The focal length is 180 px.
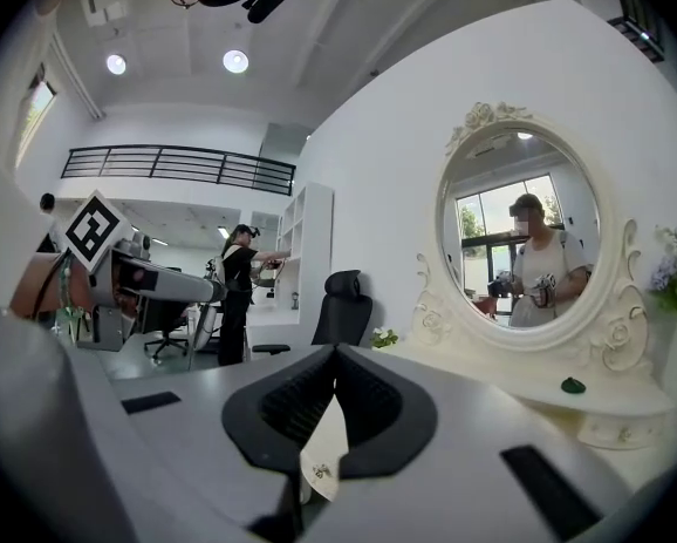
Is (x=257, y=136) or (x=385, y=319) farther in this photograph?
(x=257, y=136)

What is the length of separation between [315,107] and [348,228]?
457.7 cm

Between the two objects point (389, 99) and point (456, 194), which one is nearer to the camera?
point (456, 194)

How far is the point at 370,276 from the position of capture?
3.139 ft

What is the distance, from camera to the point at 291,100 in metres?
3.179

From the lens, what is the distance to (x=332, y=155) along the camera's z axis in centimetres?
157.5

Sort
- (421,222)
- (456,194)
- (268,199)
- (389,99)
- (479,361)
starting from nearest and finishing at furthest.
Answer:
(479,361), (456,194), (421,222), (389,99), (268,199)

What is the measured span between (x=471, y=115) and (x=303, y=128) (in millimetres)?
5227

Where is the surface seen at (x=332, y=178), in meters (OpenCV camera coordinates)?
(-0.062, -0.855, 1.508)

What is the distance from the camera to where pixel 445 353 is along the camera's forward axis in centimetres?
48.0

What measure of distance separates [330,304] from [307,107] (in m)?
5.027

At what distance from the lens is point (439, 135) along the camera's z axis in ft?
1.758

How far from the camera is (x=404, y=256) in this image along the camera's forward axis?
748 mm

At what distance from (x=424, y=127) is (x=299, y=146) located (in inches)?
178.33

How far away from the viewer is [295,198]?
5.196 ft

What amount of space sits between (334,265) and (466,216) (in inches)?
38.13

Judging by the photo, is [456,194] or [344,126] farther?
[344,126]

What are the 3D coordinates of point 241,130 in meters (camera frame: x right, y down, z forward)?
(-2.369, -3.348, 3.222)

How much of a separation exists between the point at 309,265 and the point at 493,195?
115.5 cm

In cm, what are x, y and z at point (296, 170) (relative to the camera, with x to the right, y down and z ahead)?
(-80.5, -191.5, 302.7)

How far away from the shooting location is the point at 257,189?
2.996 metres

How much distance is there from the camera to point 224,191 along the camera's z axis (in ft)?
8.795

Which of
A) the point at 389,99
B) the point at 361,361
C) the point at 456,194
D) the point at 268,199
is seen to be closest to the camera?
the point at 361,361
